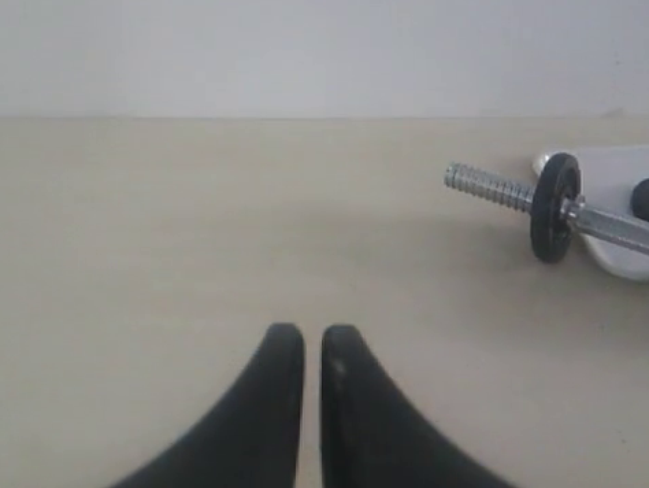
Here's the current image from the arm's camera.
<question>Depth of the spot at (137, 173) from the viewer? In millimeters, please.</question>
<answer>About 692 millimeters.</answer>
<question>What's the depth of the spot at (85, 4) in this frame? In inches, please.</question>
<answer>About 27.3 inches.</answer>
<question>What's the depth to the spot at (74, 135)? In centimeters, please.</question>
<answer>About 75.5 centimeters.</answer>
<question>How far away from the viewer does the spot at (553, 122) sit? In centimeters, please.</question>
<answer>About 77.8 centimeters.</answer>
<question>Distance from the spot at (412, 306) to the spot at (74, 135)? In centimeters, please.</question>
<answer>About 44.5 centimeters.</answer>
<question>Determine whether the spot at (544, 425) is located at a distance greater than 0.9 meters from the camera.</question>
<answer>No.</answer>
